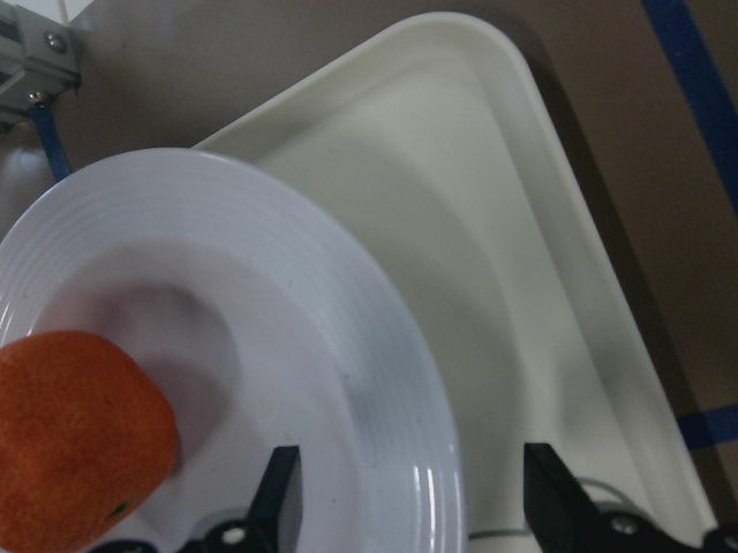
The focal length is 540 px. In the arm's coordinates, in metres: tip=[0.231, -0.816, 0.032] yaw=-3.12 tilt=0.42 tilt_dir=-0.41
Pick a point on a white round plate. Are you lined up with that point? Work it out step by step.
White round plate: at (275, 336)
Spot straight below the gripper: (418, 462)
Gap right in the image ≈ -0.058 m
Gap up in the image ≈ 0.038 m
Image right, in the arm's axes = (cos(yaw), sin(yaw)) = (cos(-3.12), sin(-3.12)) = (-1.000, -0.022)
Image up, in the arm's axes = (-sin(yaw), cos(yaw)) = (0.022, -1.000)
Move = gap right · image right + gap up · image up = -0.058 · (-1.000, -0.022) + 0.038 · (0.022, -1.000) = (0.059, -0.037) m
New position = tip + move = (0.231, -0.816) + (0.059, -0.037) = (0.290, -0.853) m
Length of the move = √(0.059² + (-0.037)²) = 0.070 m
Lined up (within 0.02 m)? 0.070 ≥ 0.02, so no
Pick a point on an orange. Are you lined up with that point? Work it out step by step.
Orange: at (88, 431)
Spot straight below the gripper: (418, 462)
Gap right in the image ≈ -0.110 m
Gap up in the image ≈ 0.007 m
Image right, in the arm's axes = (cos(yaw), sin(yaw)) = (cos(-3.12), sin(-3.12)) = (-1.000, -0.022)
Image up, in the arm's axes = (-sin(yaw), cos(yaw)) = (0.022, -1.000)
Move = gap right · image right + gap up · image up = -0.110 · (-1.000, -0.022) + 0.007 · (0.022, -1.000) = (0.110, -0.005) m
New position = tip + move = (0.231, -0.816) + (0.110, -0.005) = (0.341, -0.821) m
Length of the move = √(0.110² + (-0.005)²) = 0.110 m
Lined up (within 0.02 m)? 0.110 ≥ 0.02, so no
